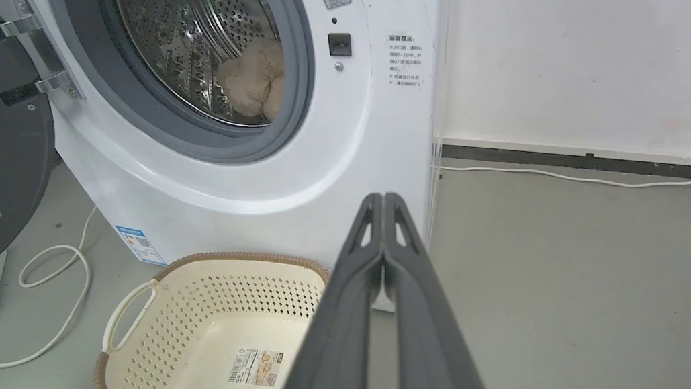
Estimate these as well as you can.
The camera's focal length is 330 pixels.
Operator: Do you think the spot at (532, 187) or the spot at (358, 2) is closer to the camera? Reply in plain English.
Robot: The spot at (358, 2), by the look of it.
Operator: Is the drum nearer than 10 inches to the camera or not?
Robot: no
